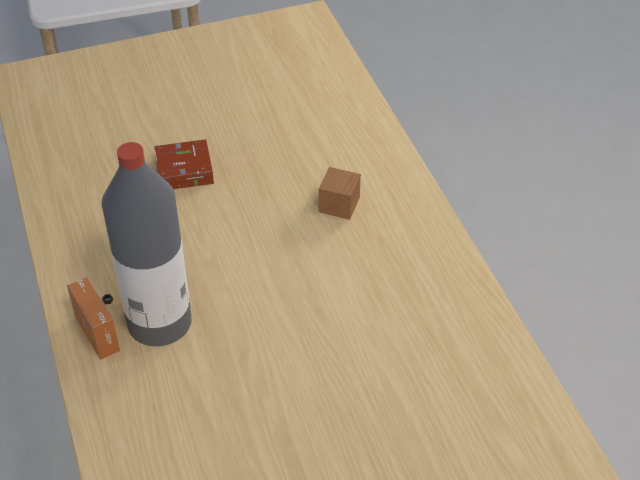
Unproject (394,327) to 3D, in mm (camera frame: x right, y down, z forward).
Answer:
(101, 119, 1417)

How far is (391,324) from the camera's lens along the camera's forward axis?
1.420 meters

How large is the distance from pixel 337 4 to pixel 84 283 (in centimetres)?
228.1

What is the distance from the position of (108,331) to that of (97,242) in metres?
0.214

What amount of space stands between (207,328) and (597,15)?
7.987ft

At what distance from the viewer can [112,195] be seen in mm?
1223

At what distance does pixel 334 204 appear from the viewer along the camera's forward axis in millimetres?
1543

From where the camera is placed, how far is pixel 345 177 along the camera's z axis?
154.6cm

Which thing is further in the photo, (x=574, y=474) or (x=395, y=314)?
(x=395, y=314)

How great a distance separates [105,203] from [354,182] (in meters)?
0.432

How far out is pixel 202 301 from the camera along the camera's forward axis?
144.7cm

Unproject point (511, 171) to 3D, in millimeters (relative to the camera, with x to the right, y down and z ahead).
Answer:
(535, -191, 2916)

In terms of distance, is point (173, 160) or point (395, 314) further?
point (173, 160)

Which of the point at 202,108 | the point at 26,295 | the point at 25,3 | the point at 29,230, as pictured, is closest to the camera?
the point at 29,230

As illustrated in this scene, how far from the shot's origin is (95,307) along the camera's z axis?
1350 millimetres

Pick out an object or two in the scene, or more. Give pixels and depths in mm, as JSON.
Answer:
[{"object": "block", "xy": [339, 193], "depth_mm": 1523}, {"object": "bottle", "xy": [147, 250], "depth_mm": 1256}]

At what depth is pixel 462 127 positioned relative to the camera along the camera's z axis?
9.984ft

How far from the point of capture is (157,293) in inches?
51.82
